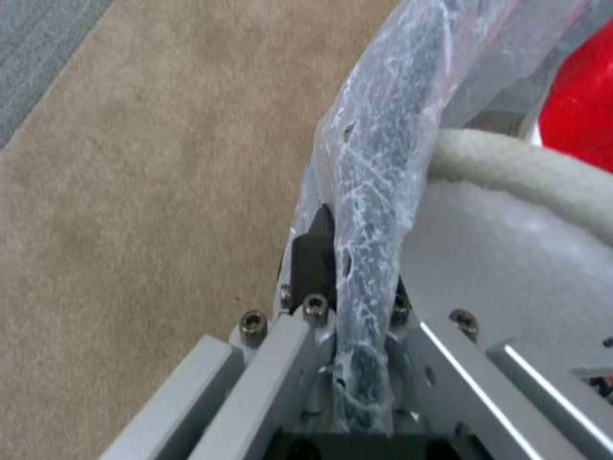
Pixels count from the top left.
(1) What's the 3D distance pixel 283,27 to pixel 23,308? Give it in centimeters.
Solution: 53.4 centimeters
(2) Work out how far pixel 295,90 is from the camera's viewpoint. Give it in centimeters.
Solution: 55.1 centimeters
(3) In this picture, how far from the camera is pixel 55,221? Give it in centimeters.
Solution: 43.6 centimeters
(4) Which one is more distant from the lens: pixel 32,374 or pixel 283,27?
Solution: Pixel 283,27
